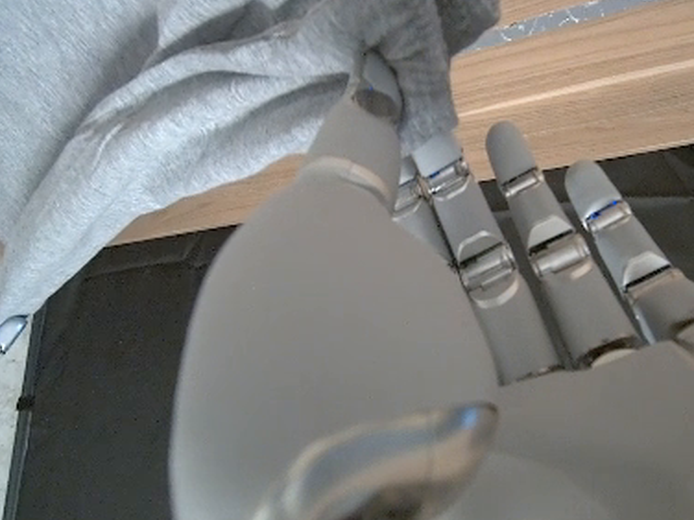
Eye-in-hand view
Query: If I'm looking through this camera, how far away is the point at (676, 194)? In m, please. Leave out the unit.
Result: 0.477
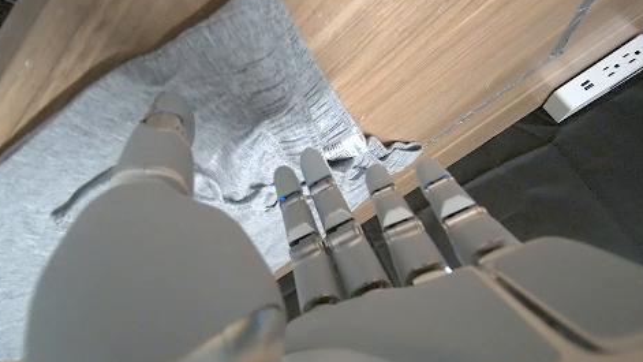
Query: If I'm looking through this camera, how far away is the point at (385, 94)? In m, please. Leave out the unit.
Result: 0.304
